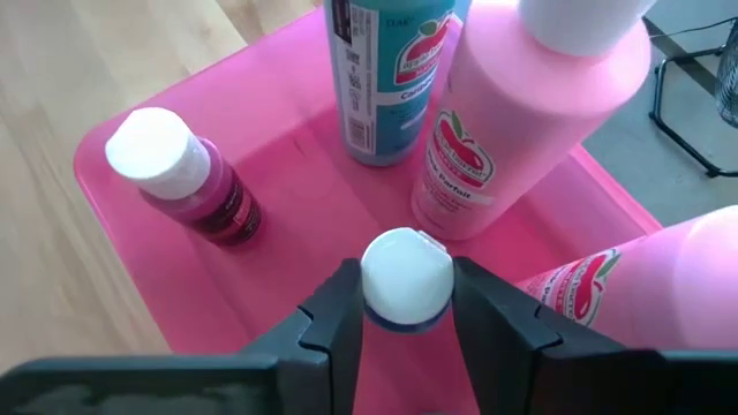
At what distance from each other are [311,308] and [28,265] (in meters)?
0.229

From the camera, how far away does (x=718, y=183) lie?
118.0 cm

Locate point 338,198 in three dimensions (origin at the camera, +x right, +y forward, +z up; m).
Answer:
(-0.023, 0.226, 0.005)

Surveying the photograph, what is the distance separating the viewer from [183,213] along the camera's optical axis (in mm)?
147

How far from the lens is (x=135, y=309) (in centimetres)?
20.2

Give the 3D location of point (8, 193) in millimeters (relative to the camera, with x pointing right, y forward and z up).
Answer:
(-220, 222, 8)

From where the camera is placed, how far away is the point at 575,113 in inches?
3.62

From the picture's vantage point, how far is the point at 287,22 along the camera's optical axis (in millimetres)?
269

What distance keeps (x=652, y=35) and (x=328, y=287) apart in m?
1.782

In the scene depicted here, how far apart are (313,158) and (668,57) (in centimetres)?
164.0

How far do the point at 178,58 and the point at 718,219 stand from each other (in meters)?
0.295

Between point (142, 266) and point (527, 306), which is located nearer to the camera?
point (527, 306)

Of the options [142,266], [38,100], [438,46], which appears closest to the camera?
[438,46]

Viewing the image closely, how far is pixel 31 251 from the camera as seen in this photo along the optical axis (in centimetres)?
21.0

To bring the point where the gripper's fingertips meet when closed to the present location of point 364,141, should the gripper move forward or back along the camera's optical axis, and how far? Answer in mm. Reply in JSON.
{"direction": "forward", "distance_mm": 92}

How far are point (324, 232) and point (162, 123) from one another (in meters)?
0.111

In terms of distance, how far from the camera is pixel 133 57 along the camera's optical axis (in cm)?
25.6

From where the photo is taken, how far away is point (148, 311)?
20.2 centimetres

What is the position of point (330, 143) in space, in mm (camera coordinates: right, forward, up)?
(-29, 237, 40)

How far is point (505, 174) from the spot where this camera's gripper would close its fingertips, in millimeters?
47

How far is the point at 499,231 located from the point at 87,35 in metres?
0.311

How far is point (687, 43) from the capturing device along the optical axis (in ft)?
4.476

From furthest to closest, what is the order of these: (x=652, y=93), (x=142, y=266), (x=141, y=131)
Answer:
(x=652, y=93) → (x=142, y=266) → (x=141, y=131)

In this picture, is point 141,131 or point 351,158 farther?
point 351,158

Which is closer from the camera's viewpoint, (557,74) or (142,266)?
(557,74)

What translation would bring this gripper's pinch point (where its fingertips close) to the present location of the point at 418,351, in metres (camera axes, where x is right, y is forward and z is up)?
(0.012, 0.090, -0.058)

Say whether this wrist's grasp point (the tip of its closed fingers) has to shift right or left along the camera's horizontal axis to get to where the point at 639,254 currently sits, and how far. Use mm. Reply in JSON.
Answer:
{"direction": "right", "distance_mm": 56}
